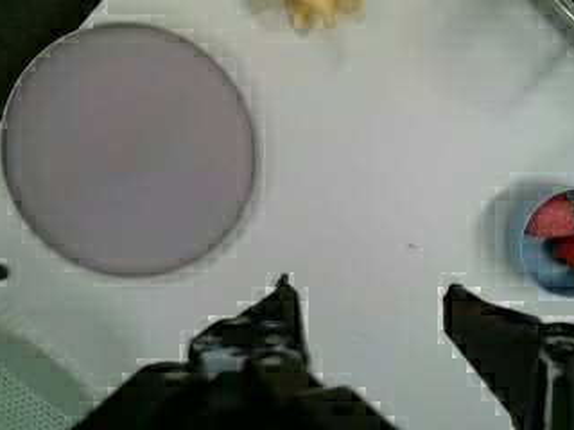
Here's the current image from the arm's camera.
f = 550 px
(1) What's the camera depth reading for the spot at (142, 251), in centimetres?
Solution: Roughly 50 cm
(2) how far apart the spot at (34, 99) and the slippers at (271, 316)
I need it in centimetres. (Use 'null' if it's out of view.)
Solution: null
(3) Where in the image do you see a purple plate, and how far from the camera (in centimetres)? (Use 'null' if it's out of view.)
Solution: (130, 147), 50 cm
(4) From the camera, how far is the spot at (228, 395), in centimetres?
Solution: Roughly 11 cm
